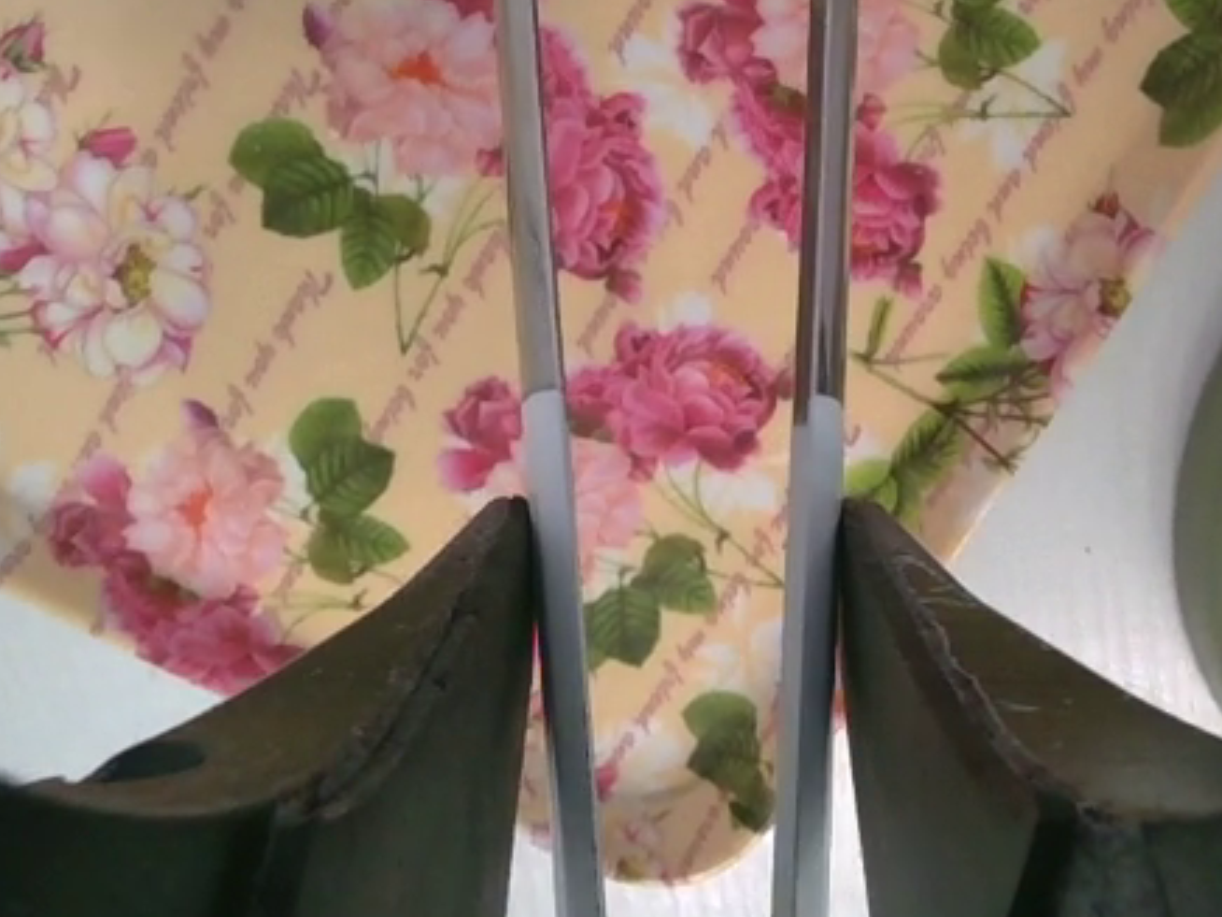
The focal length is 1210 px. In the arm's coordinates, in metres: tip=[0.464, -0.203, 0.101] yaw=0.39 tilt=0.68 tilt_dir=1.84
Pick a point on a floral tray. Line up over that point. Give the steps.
Floral tray: at (105, 312)
Going straight down, the gripper lands at: (651, 387)
Error right in the image ≈ -0.098 m
Error up in the image ≈ 0.016 m
Image right, in the arm's axes = (cos(yaw), sin(yaw)) = (cos(0.39), sin(0.39)) = (0.925, 0.380)
Image up, in the arm's axes = (-sin(yaw), cos(yaw)) = (-0.380, 0.925)
Move = error right × image right + error up × image up = -0.098 × (0.925, 0.380) + 0.016 × (-0.380, 0.925) = (-0.097, -0.022) m
Target = tip + move = (0.464, -0.203) + (-0.097, -0.022) = (0.367, -0.225) m
Length of the move = √((-0.097)² + (-0.022)²) = 0.099 m
Lined up before moving (within 0.02 m)? 0.099 ≥ 0.02, so no
